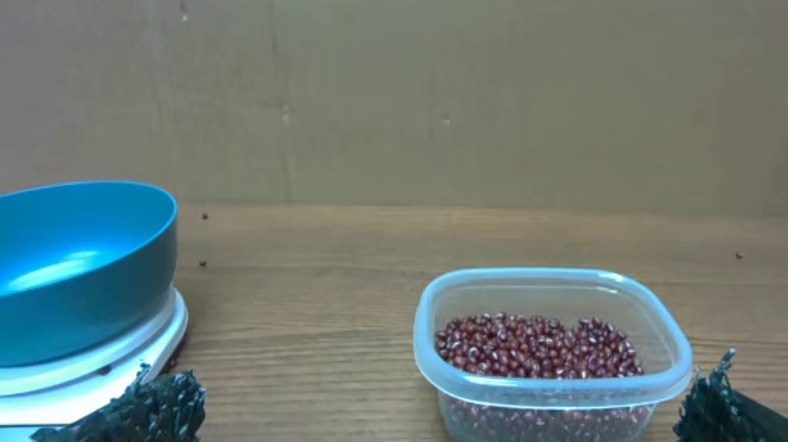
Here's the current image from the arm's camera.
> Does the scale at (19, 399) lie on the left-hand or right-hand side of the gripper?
Left
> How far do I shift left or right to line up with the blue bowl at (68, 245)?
Left by 12.0 inches
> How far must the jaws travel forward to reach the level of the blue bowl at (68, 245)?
10.9 inches
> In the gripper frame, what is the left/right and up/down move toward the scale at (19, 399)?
Left by 10.1 inches, down by 5.9 inches
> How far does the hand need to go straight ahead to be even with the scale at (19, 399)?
5.9 inches
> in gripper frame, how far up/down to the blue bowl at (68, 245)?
Down by 4.4 inches
